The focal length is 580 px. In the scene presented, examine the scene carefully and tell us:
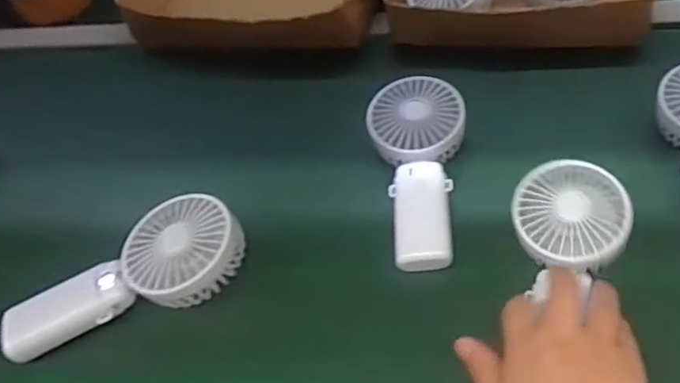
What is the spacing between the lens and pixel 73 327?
1.622 feet

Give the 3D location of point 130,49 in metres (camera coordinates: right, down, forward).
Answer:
(-0.260, -0.186, 0.802)

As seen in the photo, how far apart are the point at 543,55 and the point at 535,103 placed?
5.5cm

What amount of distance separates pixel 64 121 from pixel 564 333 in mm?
647

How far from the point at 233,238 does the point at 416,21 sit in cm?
28.1

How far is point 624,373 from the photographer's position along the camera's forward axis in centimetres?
32.8

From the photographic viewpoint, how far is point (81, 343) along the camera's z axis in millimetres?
518

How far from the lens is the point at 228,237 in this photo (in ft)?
1.614

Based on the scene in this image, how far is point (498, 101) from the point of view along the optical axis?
2.132ft

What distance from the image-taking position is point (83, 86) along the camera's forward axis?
0.783 meters

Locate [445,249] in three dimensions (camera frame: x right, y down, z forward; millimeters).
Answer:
(86, 45, 464)

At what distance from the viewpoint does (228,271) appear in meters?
0.500

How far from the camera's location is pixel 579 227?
0.413 m

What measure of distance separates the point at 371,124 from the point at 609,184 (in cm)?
21.4

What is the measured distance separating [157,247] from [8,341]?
11.6 centimetres

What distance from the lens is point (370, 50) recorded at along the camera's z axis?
0.657 metres

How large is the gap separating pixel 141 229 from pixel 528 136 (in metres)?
0.401

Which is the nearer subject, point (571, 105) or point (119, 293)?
point (119, 293)

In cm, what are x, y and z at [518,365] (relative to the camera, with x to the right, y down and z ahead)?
(10.7, 10.1, 34.1)
